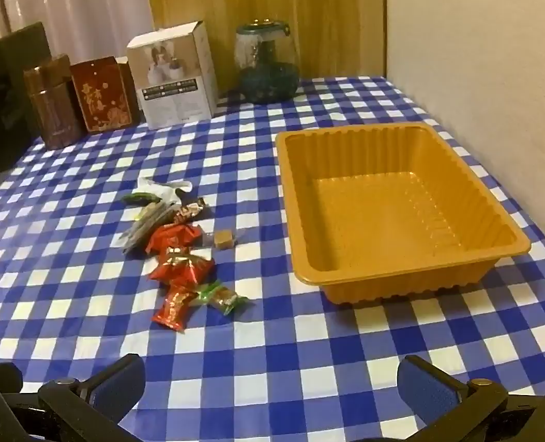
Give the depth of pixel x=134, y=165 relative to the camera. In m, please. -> 0.632
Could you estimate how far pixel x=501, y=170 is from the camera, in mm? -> 477
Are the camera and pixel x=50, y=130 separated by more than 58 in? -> no
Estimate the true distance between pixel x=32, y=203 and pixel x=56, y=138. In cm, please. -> 22.6
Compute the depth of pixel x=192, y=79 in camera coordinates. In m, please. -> 0.689
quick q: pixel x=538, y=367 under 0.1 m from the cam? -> no
